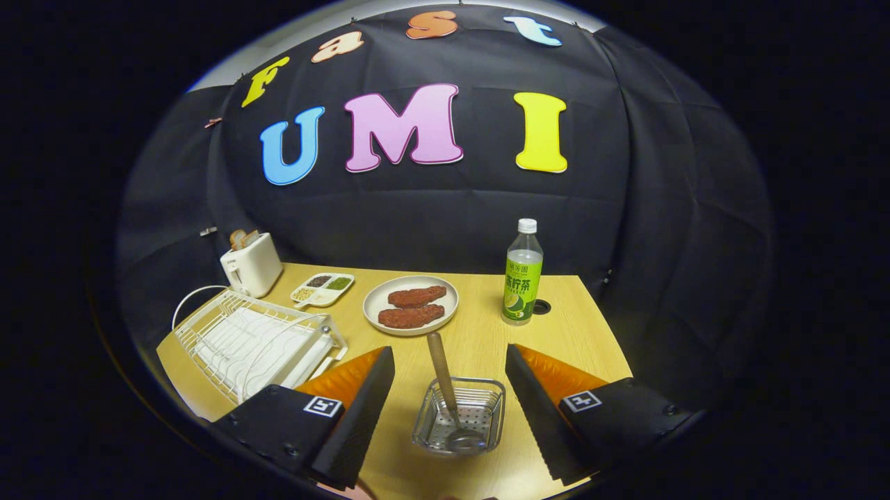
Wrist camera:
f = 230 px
Input: will need to grip the green bottle, how wide is it
Output: 5.5cm
Input: depth of the green bottle
Output: 33.5cm
